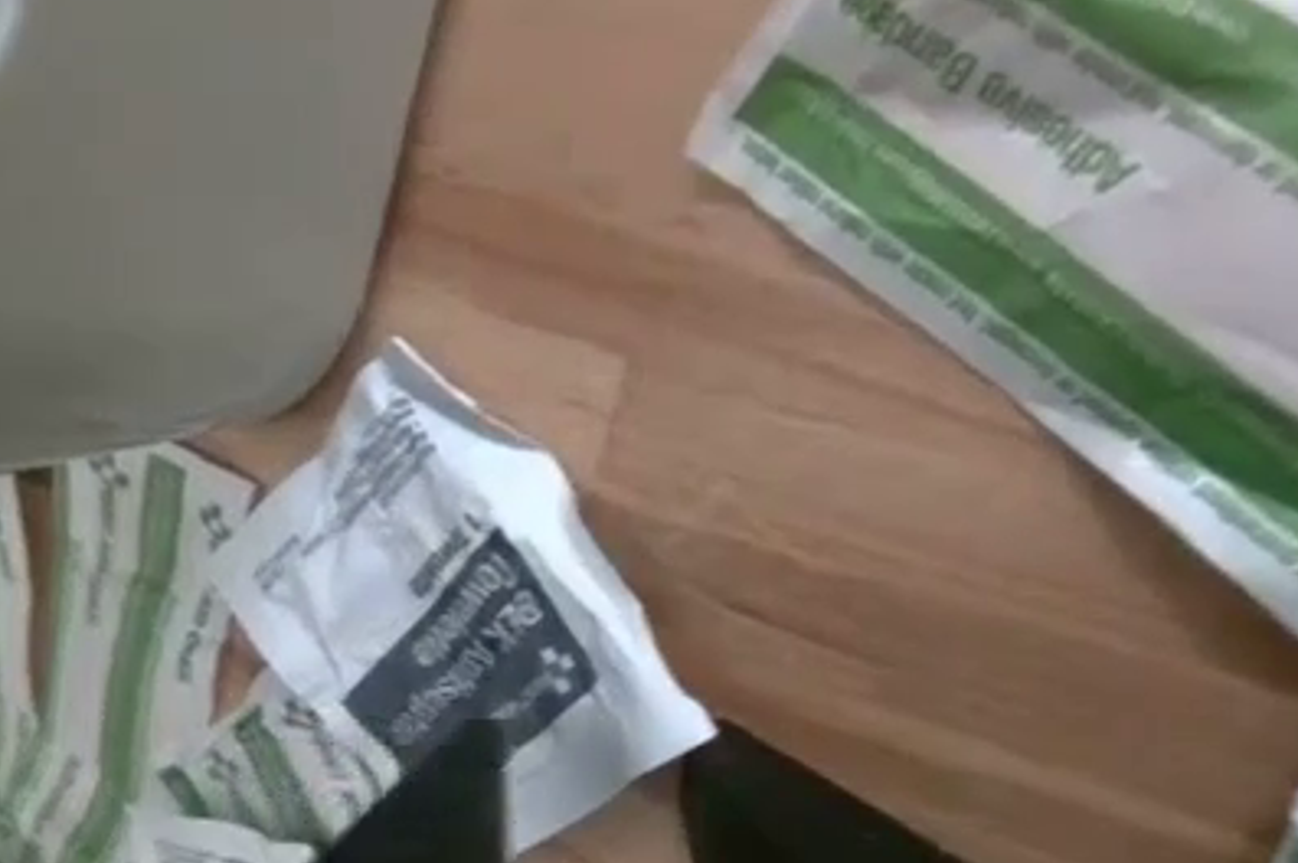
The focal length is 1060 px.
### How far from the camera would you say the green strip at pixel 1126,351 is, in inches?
Around 3.3 inches.

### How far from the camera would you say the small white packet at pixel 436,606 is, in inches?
Around 4.8 inches.

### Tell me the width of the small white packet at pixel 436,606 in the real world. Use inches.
It measures about 2.1 inches.

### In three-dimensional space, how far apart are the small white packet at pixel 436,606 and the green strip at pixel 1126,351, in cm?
That's roughly 7.3 centimeters.

